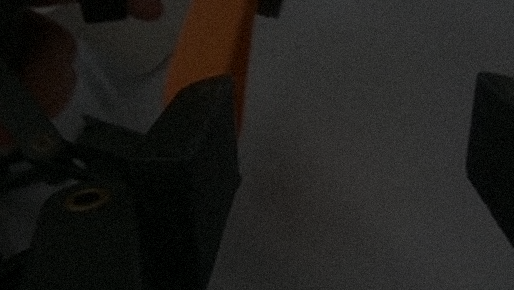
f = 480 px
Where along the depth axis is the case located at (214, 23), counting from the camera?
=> Estimated at 12.8 cm.
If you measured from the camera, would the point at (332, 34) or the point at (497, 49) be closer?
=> The point at (497, 49) is nearer the lens.
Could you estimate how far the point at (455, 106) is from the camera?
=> The depth is 26.3 cm.
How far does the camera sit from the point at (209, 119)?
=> 8.6 cm or so.
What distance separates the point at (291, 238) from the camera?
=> About 27.7 cm.
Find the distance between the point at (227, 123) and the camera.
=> Maybe 9.8 cm.
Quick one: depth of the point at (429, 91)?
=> It's about 27.3 cm away.
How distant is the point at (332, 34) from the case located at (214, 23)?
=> approx 20.6 cm
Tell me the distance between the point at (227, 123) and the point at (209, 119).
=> Looks like 1.2 cm.
